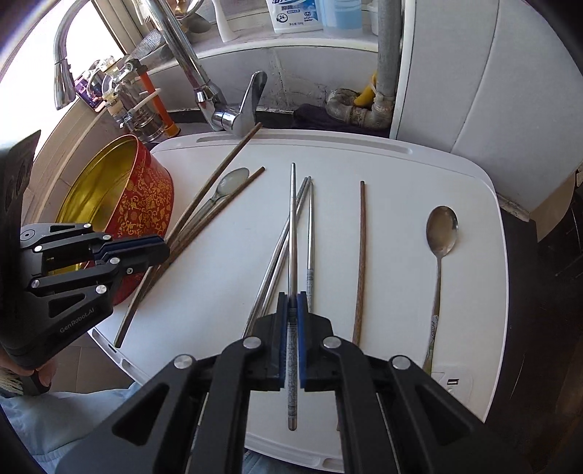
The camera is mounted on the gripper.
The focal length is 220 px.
Prompt: Say which is more distant from the camera: the spot at 455,204 or the spot at 155,177.
Response: The spot at 155,177.

Prompt: What's the distance from my viewpoint to the spot at 349,109?
Response: Around 29.5 cm.

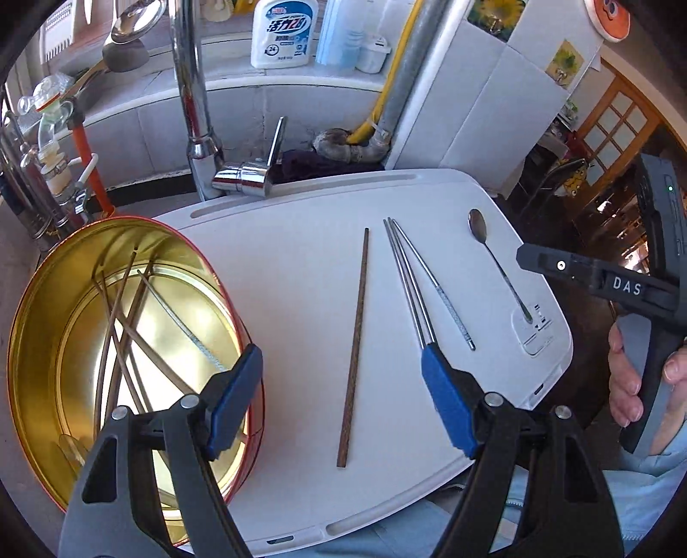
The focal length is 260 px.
Prompt: Say which is more distant from the camera: the spot at 261,192 or the spot at 452,169.
Response: The spot at 452,169.

Prompt: What's the distance from my viewpoint to the spot at 503,122?
Response: Around 32.3 cm.

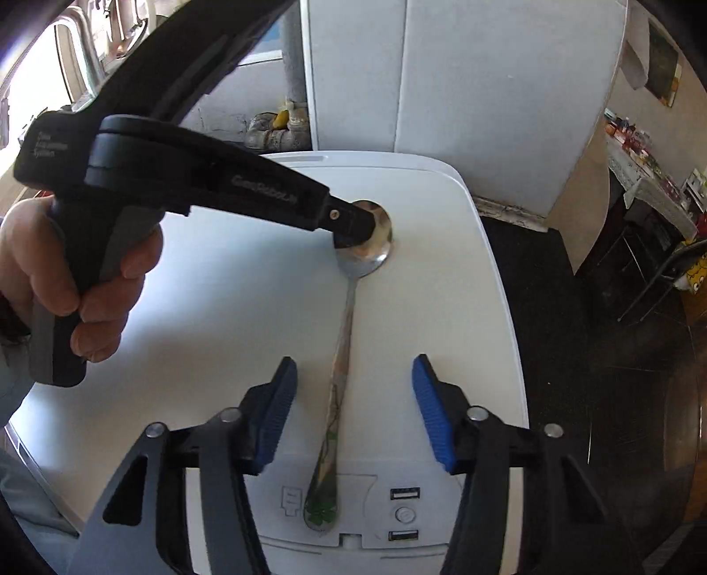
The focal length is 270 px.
Prompt: Say which is more distant from the camera: the spot at 383,364 or the spot at 365,293.
Response: The spot at 365,293.

Prompt: What's the distance from my viewpoint to the metal spoon seen at 349,319?
Response: Around 14.4 cm.

